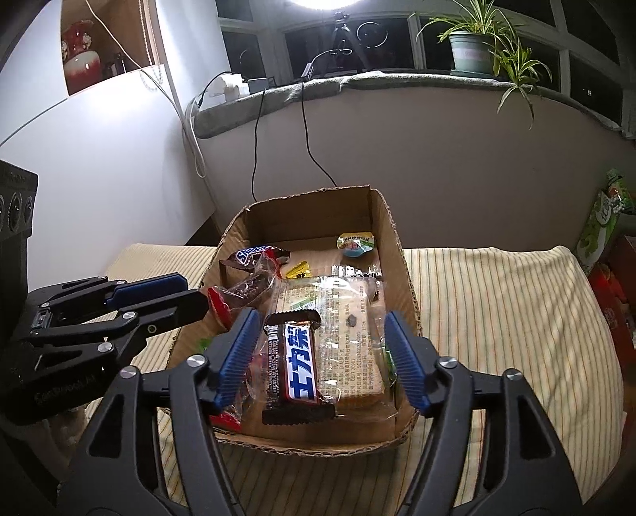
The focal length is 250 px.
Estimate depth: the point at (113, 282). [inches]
Approximately 4.8 in.

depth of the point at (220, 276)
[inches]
Approximately 9.2 in.

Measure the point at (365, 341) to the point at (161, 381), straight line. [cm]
Approximately 13.0 cm.

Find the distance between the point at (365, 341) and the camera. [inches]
Approximately 6.3 in.

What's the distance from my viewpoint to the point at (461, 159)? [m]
Approximately 0.444 m.

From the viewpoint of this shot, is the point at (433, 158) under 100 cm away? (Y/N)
Y.

